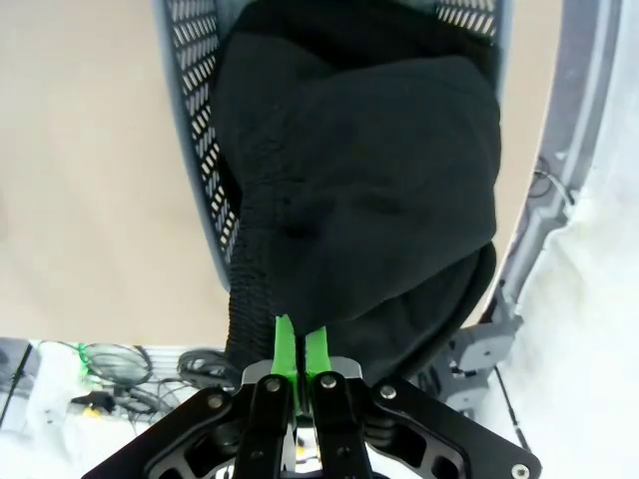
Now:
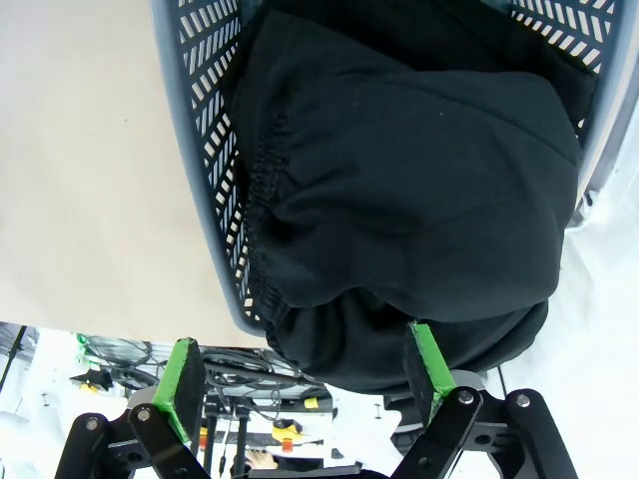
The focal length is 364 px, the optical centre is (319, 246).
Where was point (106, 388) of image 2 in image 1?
[109, 411]
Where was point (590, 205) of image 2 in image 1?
[573, 204]
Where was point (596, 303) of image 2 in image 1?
[588, 300]
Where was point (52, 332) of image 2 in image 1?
[55, 351]
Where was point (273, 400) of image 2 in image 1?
hidden
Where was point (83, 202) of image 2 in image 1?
[89, 204]
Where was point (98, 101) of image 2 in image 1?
[105, 111]
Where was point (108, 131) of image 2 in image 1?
[113, 137]
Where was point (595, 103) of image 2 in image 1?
[495, 61]
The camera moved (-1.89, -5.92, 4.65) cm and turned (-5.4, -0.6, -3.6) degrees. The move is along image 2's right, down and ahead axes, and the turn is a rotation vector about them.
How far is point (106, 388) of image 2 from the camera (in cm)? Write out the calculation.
Match in image 1: (109, 411)
Lens distortion: too large to triangulate
Depth ≈ 98.1 cm
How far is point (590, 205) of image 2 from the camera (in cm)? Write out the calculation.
Match in image 1: (573, 204)
Lens distortion: too large to triangulate
Depth ≈ 130.3 cm
